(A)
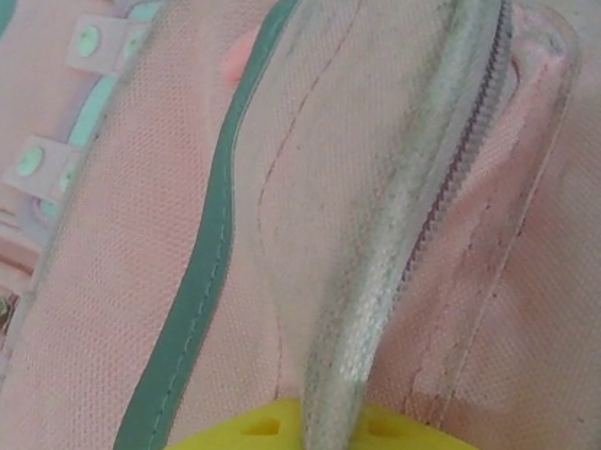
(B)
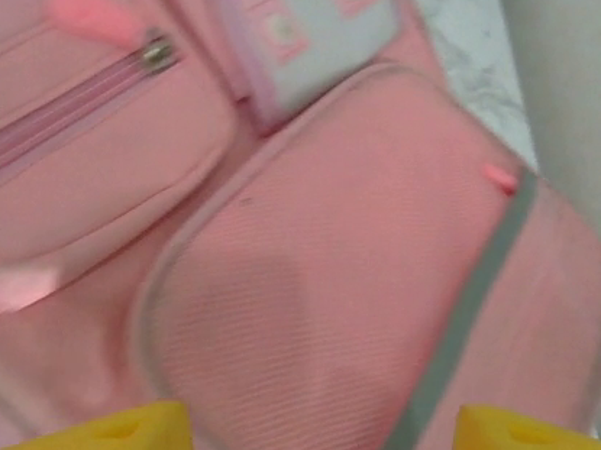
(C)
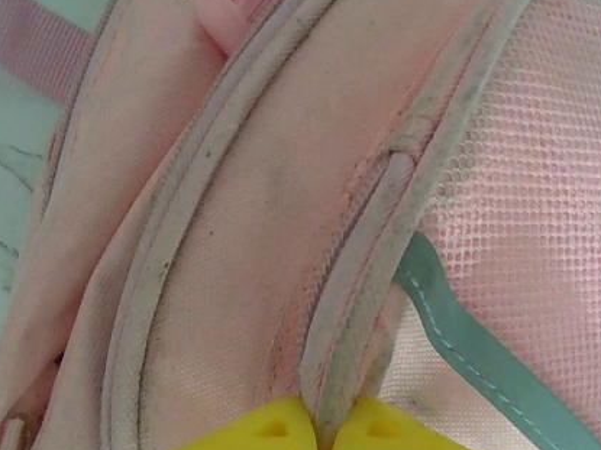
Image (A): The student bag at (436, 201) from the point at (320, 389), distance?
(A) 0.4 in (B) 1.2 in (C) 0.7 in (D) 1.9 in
B
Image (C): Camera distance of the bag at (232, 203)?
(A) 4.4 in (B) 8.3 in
A
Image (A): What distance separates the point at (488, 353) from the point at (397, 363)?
0.6 in.
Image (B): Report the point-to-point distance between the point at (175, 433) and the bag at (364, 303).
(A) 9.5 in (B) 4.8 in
B
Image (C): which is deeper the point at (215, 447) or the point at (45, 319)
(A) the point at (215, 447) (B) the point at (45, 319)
B
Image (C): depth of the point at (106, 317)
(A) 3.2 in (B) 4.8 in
B
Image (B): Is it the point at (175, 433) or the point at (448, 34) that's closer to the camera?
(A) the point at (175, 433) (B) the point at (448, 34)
A
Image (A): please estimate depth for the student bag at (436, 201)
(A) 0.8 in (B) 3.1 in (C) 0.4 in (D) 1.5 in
B
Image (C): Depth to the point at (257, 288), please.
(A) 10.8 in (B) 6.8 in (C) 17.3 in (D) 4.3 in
D
